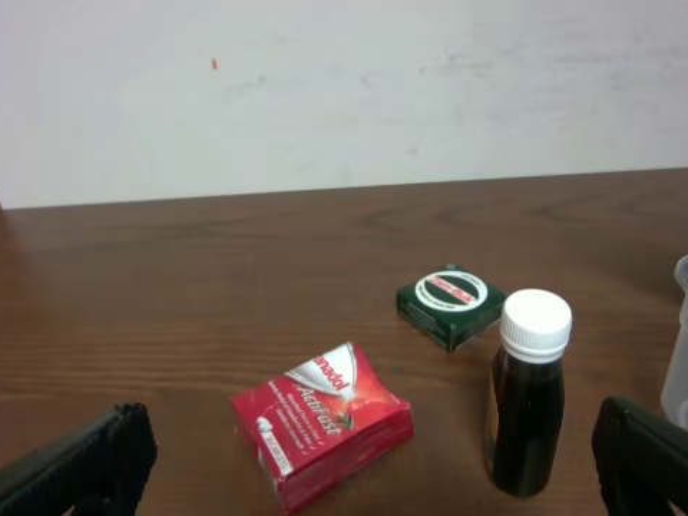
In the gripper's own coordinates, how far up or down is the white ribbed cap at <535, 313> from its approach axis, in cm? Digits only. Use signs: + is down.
4.1

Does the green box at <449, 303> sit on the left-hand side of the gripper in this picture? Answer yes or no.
No.

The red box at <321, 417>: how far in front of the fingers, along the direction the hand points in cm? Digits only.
12.5

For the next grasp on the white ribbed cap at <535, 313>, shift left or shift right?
right

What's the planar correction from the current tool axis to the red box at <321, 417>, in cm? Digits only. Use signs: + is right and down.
-2.2, 12.4

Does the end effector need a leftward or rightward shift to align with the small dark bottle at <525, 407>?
right

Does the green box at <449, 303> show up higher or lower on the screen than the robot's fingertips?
Higher.

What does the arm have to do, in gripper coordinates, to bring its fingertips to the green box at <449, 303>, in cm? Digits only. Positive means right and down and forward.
6.7, 11.5, 23.5

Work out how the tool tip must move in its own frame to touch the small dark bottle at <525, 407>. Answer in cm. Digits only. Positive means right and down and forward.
7.7, 8.6, 9.4

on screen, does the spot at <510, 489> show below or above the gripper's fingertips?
Below.

